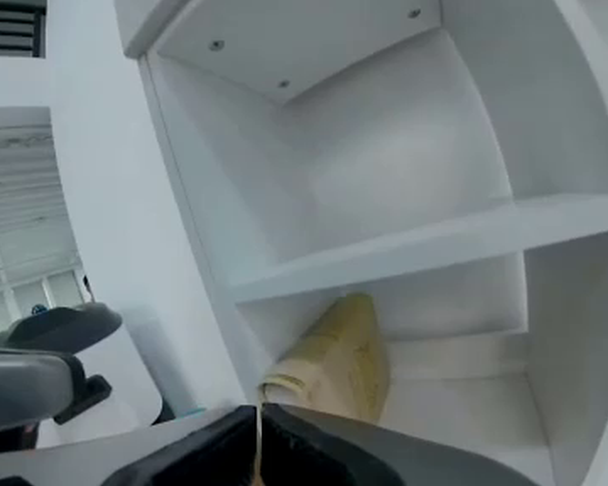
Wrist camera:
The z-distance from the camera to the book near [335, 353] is 9.4 inches.
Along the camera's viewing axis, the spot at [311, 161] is 15.6 inches out.
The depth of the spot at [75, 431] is 14.0 inches.
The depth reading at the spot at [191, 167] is 7.8 inches.
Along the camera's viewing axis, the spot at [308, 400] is 7.1 inches out.
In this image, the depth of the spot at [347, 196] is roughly 15.2 inches.
